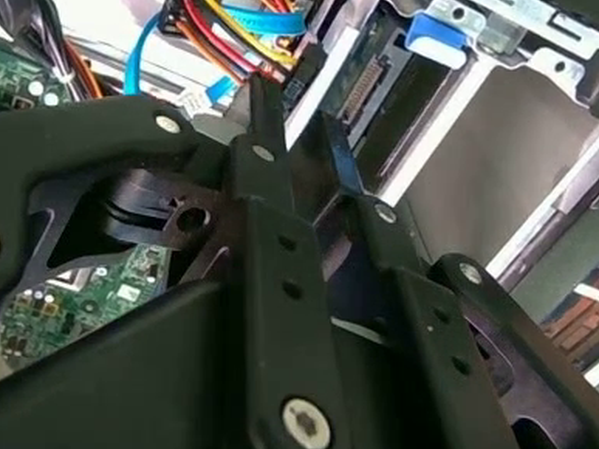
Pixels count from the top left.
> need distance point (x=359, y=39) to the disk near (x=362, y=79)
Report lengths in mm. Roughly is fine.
Approximately 13 millimeters.
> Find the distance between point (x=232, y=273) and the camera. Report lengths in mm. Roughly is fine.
Approximately 89 millimeters.
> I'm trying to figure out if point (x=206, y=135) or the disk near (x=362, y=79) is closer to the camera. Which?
Point (x=206, y=135).
